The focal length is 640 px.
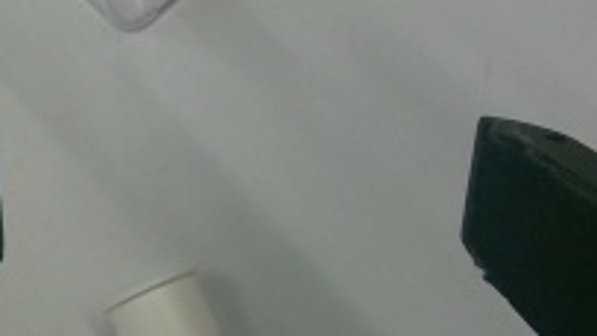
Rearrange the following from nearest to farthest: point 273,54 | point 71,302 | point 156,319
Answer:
point 156,319
point 71,302
point 273,54

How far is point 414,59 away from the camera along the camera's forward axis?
210 millimetres

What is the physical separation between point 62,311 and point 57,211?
0.030 m

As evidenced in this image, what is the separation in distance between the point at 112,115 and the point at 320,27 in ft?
0.242

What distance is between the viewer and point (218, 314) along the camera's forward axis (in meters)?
0.184

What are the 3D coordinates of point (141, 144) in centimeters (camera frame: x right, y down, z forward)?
(-4.9, -0.7, 19.5)

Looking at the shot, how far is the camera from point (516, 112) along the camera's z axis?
0.208 m

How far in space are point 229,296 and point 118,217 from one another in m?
0.041

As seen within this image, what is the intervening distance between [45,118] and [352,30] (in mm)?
104

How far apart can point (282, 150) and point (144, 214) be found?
0.046 metres

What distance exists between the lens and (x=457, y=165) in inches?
7.95

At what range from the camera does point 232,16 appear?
0.688ft

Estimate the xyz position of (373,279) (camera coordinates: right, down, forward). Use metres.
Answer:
(0.020, 0.031, 0.191)

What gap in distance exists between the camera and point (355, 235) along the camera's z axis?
0.194m

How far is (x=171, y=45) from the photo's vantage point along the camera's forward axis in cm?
20.5

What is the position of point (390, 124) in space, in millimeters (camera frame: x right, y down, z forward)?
(27, -14, 204)

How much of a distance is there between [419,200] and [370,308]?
0.115 feet

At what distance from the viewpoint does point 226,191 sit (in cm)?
19.4

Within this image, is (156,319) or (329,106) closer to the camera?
(156,319)

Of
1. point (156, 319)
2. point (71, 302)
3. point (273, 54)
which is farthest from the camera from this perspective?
point (273, 54)

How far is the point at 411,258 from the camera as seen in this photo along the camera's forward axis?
19.3 centimetres

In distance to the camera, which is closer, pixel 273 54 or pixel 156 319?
pixel 156 319
